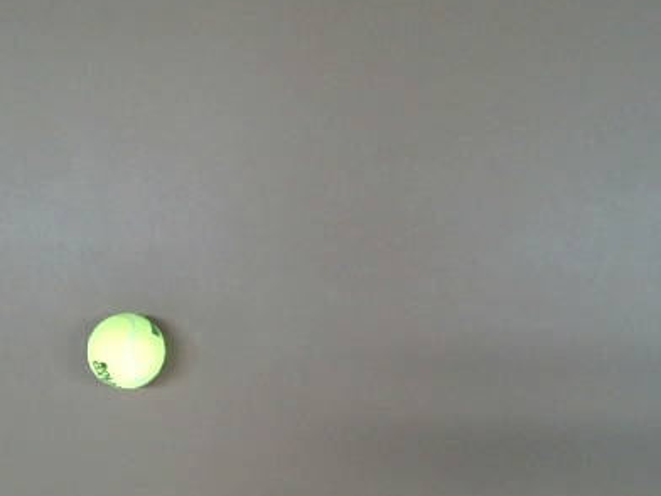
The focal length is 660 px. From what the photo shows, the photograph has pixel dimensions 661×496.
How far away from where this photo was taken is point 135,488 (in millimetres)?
597

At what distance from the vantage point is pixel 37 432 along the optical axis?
1.944 ft

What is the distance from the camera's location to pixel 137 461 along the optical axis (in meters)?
0.598

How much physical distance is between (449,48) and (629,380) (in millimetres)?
355

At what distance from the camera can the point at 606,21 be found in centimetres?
64.3

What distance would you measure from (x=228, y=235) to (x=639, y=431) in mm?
434

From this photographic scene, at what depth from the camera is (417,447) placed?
0.617 meters

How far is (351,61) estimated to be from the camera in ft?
2.053

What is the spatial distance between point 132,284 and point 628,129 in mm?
485

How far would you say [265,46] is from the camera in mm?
621

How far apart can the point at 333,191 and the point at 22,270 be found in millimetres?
303

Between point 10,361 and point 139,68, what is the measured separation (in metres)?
0.303

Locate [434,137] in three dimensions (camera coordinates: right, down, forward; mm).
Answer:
(95, -101, 629)

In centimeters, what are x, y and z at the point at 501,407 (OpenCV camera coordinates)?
(16.2, 15.2, 62.4)

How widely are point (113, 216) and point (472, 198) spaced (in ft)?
1.104

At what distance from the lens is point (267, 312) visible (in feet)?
2.009

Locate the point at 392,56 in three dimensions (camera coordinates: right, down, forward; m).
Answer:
(0.055, -0.175, 0.629)

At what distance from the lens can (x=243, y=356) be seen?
1.999 feet

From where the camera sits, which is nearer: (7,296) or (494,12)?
(7,296)
